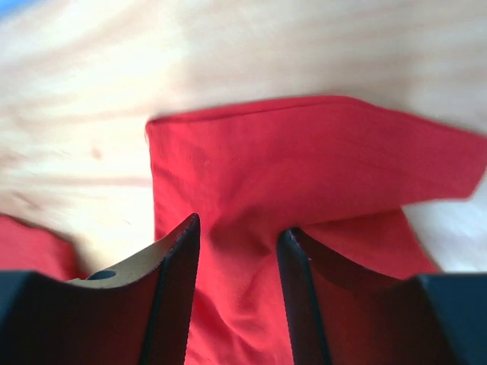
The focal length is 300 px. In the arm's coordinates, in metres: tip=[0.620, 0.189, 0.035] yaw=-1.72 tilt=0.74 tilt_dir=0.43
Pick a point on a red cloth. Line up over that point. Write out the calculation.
Red cloth: at (329, 166)
Spot straight below the gripper: (238, 221)
Gap right in the picture: about 0.042 m
Gap up in the picture: about 0.032 m
Picture right, in the arm's axes = (cos(yaw), sin(yaw)) = (cos(-1.72), sin(-1.72)) = (-0.149, -0.989)
Picture up, in the arm's axes = (-sin(yaw), cos(yaw)) = (0.989, -0.149)
Move = gap right * picture right + gap up * picture up = 0.042 * (-0.149, -0.989) + 0.032 * (0.989, -0.149) = (0.025, -0.046) m
Goal = tip + move = (0.620, 0.189) + (0.025, -0.046) = (0.645, 0.143) m
Distance to move = sqrt(0.025^2 + (-0.046)^2) = 0.052 m
Already lined up (within 0.02 m)? 0.052 >= 0.02, so no
